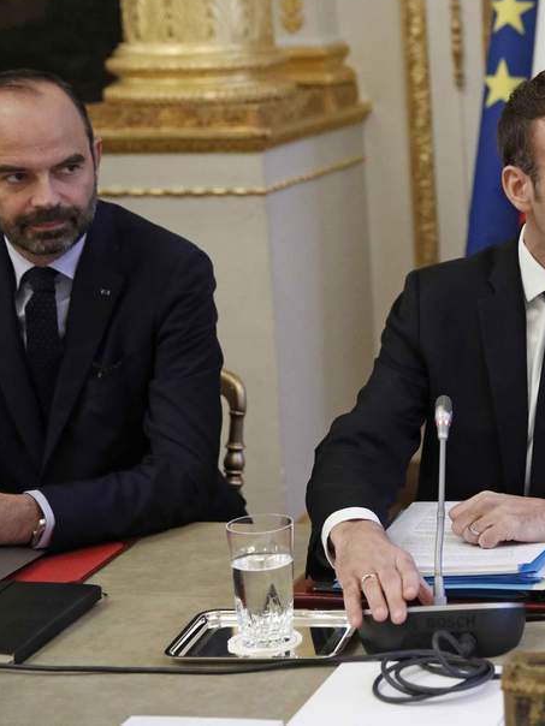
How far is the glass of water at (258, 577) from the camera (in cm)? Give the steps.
Endpoints: (261, 514), (264, 657)
Actual span ≈ 13.4 cm
Span in pixels = √((264 - 261)² + (657 - 514)²) = 143 px
Focal length ≈ 3260 px
Depth = focal length · actual span / span in pixels = 3260 · 13.4 / 143 = 305.5 cm
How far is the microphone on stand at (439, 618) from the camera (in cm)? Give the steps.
Endpoints: (451, 404), (366, 652)
Actual span ≈ 24.0 cm
Span in pixels = √((451 - 366)² + (652 - 404)²) = 262 px
Depth = focal length · actual span / span in pixels = 3260 · 24.0 / 262 = 298.6 cm
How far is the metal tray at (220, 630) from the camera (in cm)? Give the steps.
Endpoints: (174, 638), (354, 638)
Actual span ≈ 17.0 cm
Span in pixels = 354 - 174 = 180 px
Depth = focal length · actual span / span in pixels = 3260 · 17.0 / 180 = 307.9 cm
